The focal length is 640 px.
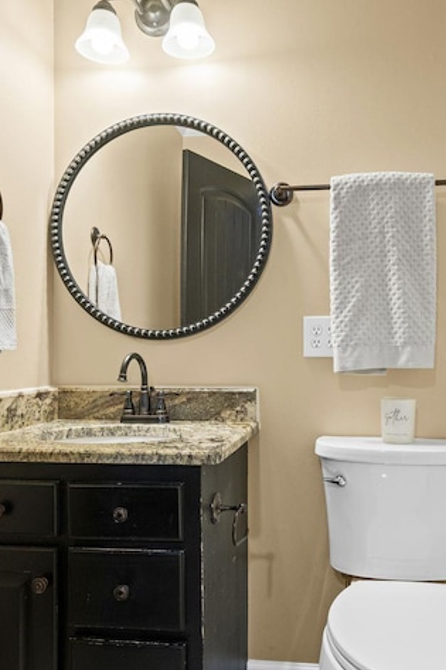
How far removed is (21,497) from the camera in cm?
155

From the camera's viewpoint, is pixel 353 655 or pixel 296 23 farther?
pixel 296 23

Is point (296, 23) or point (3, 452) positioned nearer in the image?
point (3, 452)

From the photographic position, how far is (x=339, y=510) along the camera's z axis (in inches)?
68.8

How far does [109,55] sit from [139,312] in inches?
31.1

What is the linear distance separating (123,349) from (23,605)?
0.82 meters

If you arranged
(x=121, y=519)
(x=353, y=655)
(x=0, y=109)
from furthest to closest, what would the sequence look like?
(x=0, y=109) > (x=121, y=519) > (x=353, y=655)

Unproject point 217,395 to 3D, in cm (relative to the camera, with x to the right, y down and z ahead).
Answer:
(-1, 19, 197)

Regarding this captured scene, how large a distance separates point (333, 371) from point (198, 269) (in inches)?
20.6

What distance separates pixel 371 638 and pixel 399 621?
0.10 metres

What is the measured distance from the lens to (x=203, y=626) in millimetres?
1452

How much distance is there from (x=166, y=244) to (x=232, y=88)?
531mm

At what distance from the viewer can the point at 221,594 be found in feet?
5.28

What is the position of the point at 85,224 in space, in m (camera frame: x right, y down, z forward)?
(-0.43, -0.35, 2.11)

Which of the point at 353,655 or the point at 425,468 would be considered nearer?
the point at 353,655

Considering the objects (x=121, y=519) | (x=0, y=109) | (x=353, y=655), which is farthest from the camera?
(x=0, y=109)

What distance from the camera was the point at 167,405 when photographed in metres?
2.01

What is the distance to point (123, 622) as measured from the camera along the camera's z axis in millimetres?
1479

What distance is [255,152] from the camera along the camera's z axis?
1994 millimetres

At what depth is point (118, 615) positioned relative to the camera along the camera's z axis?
4.86 feet

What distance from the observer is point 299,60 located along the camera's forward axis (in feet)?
6.44

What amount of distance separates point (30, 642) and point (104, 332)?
3.05 feet

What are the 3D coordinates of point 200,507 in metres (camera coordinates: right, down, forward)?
(-0.05, 0.39, 1.45)
